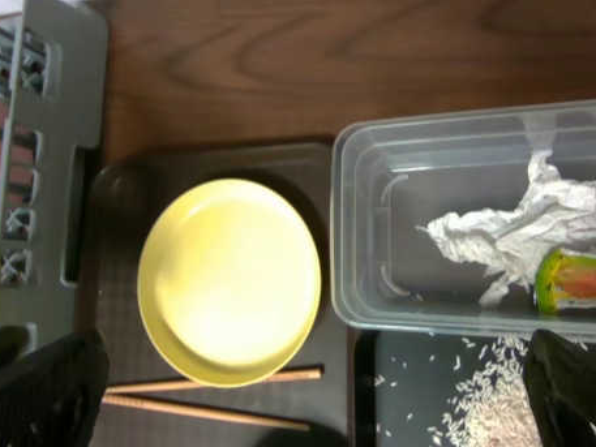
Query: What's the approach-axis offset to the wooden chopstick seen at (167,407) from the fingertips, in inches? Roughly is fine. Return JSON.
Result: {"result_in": 9}
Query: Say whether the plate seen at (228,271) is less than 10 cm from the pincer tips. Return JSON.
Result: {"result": false}
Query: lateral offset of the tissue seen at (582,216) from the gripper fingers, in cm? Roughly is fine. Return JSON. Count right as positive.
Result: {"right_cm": 19}
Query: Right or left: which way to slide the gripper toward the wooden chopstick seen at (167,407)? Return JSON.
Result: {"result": "left"}
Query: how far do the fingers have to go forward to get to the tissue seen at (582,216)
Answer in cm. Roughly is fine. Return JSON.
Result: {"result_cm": 20}
